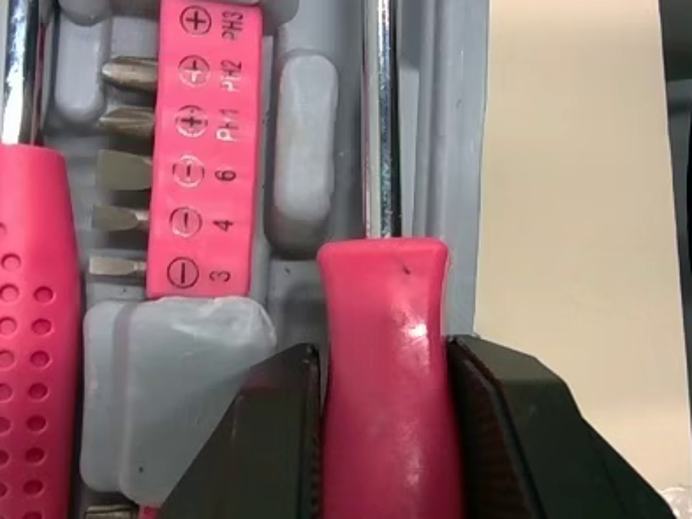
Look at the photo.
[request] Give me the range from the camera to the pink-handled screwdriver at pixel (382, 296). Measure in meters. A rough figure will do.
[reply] approx. 0.09 m
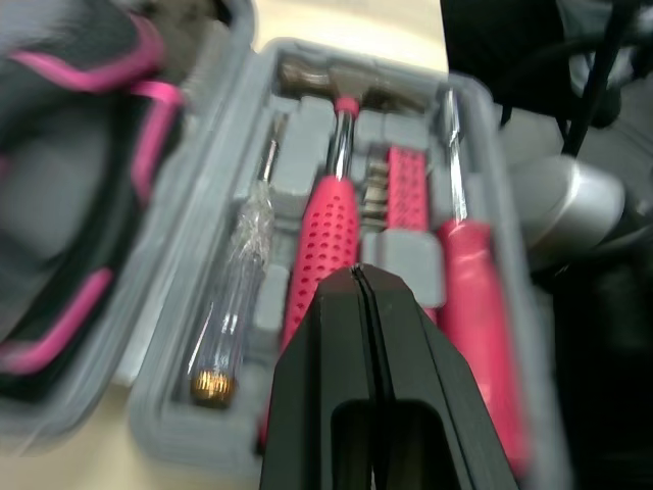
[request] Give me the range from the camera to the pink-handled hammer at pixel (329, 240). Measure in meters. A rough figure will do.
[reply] approx. 0.13 m
